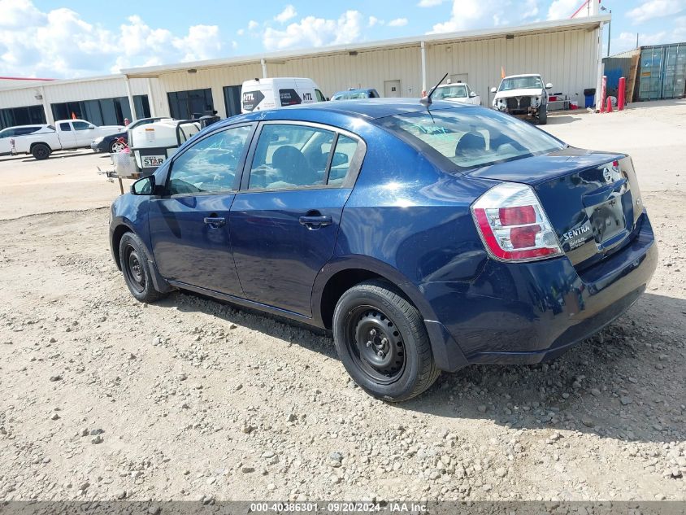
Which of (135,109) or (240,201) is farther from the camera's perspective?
(135,109)

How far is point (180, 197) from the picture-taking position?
4.24 meters

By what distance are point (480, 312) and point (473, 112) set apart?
1734mm

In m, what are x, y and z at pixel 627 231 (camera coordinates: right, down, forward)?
(1.63, -0.15, 3.07)

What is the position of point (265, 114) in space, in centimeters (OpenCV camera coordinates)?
(-55, -101, 378)

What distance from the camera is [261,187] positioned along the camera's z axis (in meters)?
3.63

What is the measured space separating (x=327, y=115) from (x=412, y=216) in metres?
1.04

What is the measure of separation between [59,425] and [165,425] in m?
0.66

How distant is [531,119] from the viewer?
73.2 feet

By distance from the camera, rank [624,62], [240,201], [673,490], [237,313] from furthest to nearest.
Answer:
1. [624,62]
2. [237,313]
3. [240,201]
4. [673,490]

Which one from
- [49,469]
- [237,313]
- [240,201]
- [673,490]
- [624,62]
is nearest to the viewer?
[673,490]

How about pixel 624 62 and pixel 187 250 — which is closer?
pixel 187 250

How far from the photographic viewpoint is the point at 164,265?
4.58 m

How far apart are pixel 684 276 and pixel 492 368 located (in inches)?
93.8

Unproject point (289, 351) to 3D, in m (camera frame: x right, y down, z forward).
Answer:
(-0.39, 0.68, 3.89)

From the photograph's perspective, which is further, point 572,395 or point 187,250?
point 187,250

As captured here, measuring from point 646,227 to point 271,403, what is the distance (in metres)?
2.54

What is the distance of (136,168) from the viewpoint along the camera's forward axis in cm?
960

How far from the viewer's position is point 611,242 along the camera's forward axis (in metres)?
2.89

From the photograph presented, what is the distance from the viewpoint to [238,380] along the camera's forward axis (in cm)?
354

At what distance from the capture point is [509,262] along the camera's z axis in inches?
97.9

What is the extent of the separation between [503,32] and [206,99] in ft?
62.4

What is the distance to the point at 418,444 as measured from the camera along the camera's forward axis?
275cm
